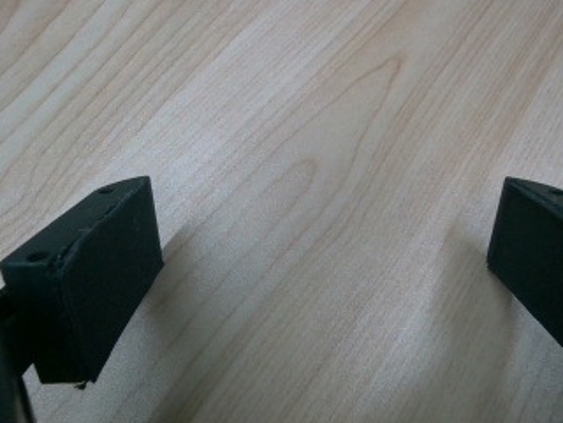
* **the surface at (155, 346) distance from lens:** 0.092m
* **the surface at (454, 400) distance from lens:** 0.085m
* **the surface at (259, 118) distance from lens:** 0.116m
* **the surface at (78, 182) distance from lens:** 0.109m
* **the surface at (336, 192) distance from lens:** 0.105m
